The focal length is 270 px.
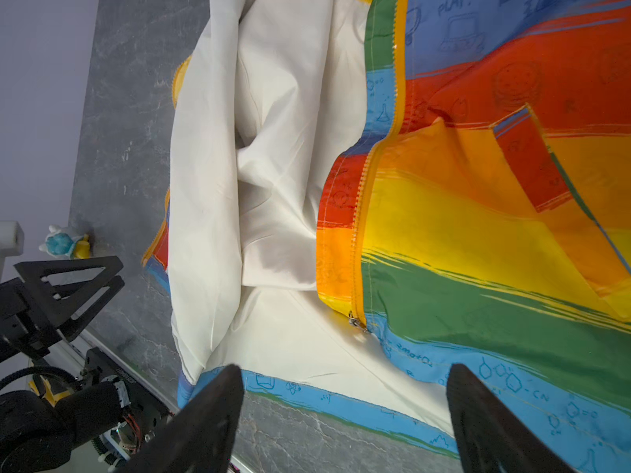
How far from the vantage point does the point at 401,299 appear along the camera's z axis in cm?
18.0

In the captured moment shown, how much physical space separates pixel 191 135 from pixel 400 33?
195 millimetres

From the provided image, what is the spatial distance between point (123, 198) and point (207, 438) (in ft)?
1.51

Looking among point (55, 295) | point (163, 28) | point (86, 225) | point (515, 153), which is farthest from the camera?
point (86, 225)

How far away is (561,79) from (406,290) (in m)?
0.15

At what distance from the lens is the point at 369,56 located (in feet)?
0.70

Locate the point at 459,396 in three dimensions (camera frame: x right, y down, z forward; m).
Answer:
(0.043, 0.044, 0.075)

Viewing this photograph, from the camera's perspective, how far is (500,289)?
15.0cm

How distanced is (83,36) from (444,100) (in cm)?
64.3

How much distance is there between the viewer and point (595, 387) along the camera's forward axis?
0.14 metres

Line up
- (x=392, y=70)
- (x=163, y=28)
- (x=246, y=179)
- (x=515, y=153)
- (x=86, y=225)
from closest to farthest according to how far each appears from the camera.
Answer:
(x=515, y=153) < (x=392, y=70) < (x=246, y=179) < (x=163, y=28) < (x=86, y=225)

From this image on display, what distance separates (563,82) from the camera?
0.447ft

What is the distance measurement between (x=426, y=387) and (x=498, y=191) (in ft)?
0.48

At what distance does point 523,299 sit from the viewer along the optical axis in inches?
5.75

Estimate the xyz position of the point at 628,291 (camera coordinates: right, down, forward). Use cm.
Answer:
(18.0, 3.0, 13.4)

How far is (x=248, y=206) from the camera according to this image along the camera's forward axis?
27.1cm

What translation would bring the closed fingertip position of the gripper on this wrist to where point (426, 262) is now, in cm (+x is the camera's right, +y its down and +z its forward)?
(6.3, -3.2, 7.1)

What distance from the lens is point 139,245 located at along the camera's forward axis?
42.4cm

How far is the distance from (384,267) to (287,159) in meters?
0.12

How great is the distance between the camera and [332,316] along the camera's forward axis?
0.24 m

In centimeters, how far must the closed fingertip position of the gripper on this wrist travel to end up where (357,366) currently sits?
15.9

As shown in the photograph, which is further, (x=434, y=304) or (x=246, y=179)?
(x=246, y=179)

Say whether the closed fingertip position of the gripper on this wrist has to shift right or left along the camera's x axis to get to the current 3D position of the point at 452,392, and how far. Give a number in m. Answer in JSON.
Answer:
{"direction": "right", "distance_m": 0.034}

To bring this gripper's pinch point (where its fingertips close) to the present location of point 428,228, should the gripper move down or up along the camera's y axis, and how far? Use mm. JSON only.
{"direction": "up", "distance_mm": 53}

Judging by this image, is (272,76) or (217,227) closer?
(272,76)

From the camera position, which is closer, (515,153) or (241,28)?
(515,153)

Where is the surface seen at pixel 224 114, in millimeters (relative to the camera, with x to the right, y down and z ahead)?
(-76, -98, 234)
